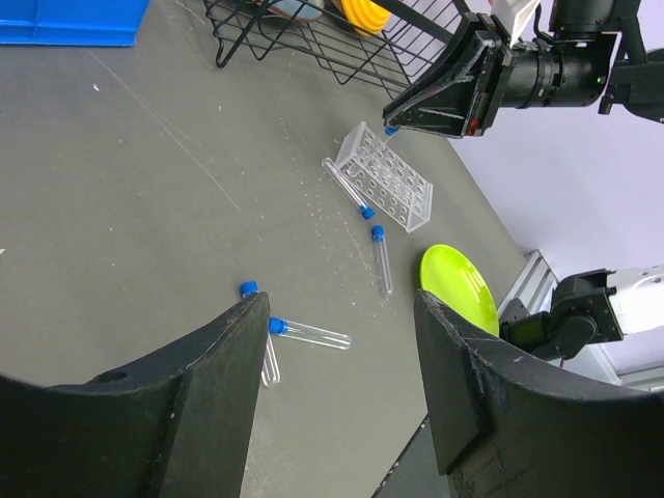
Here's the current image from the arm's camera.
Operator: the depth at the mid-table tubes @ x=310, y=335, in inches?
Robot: 14.1 inches or so.
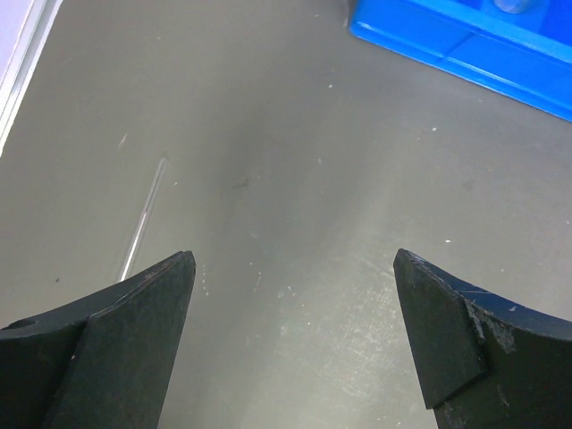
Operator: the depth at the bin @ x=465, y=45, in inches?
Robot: 10.7 inches or so.
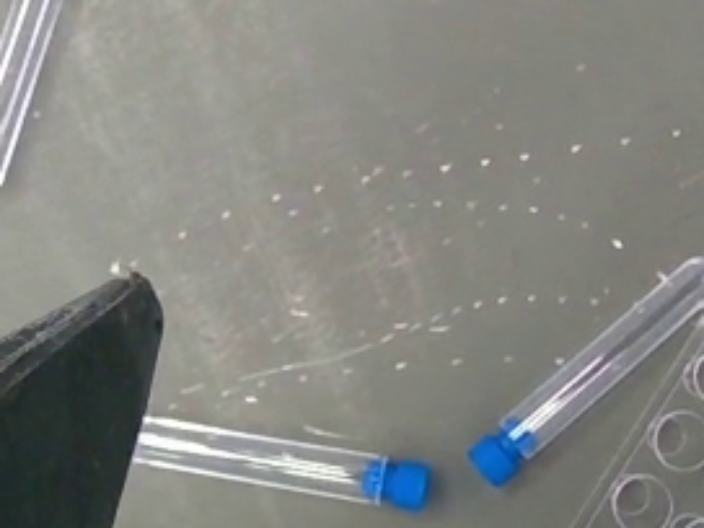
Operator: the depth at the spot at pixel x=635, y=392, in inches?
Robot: 11.2 inches or so.
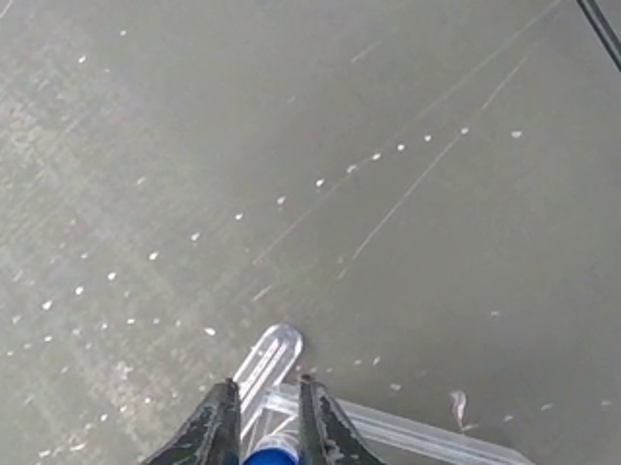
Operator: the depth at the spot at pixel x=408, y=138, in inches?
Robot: 9.7 inches or so.
